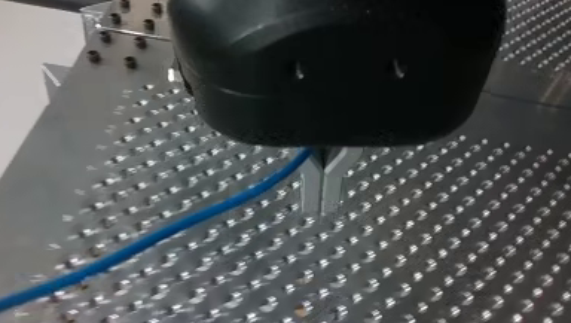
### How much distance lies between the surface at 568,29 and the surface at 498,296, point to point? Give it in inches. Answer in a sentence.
The real-world distance between the surface at 568,29 and the surface at 498,296 is approximately 17.3 in.

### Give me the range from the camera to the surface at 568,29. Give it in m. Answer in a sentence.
The surface at 568,29 lies at roughly 0.566 m from the camera.

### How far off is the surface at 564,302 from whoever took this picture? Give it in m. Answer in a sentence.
The camera is separated from the surface at 564,302 by 0.282 m.

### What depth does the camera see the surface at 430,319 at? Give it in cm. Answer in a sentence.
The camera sees the surface at 430,319 at a depth of 25.9 cm.

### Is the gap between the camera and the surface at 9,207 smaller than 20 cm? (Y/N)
N

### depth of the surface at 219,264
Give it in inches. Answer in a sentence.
The surface at 219,264 lies at roughly 10.3 in from the camera.

